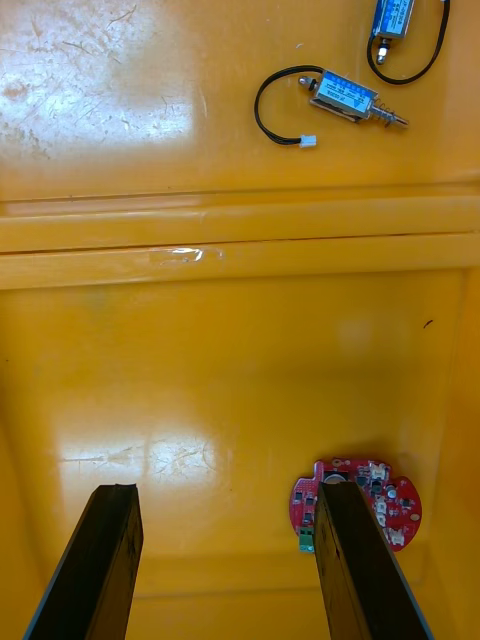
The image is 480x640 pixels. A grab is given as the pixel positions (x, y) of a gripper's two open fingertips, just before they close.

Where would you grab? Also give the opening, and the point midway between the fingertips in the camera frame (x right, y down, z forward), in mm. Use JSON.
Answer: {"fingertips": [[338, 139], [367, 69]], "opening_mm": 36, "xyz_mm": [64, -108, 205]}

